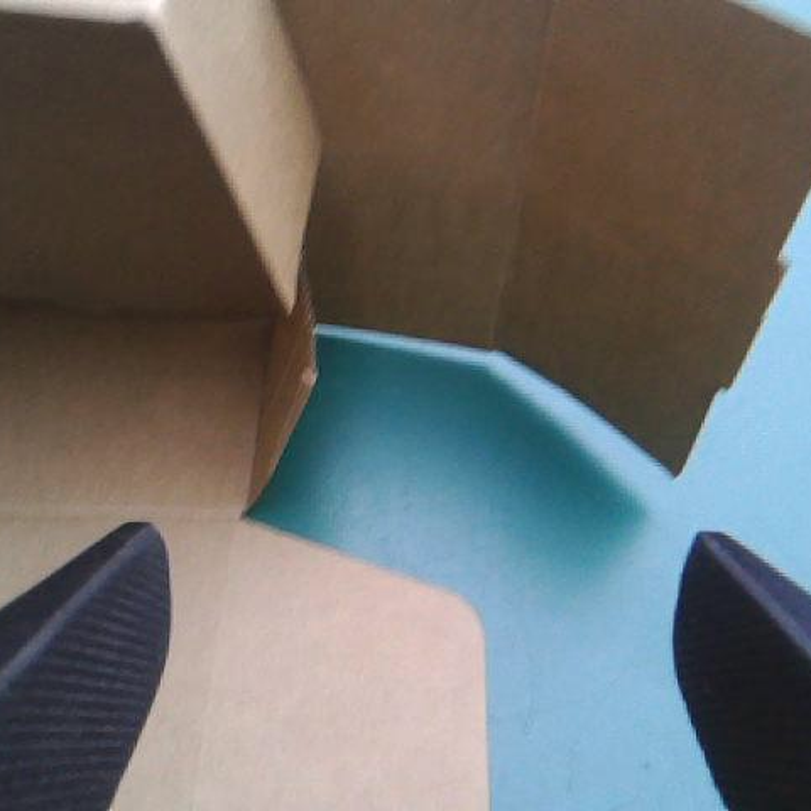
Along the gripper's pointing direction, how far is the fingertip plane from the box located at (x=401, y=134) in m? Reply in plain English.
Along the gripper's pointing direction, the box located at (x=401, y=134) lies ahead of the fingertips by 0.202 m.
Within 0.02 m, is the end effector aimed at the box located at (x=401, y=134)? (yes/no)
No
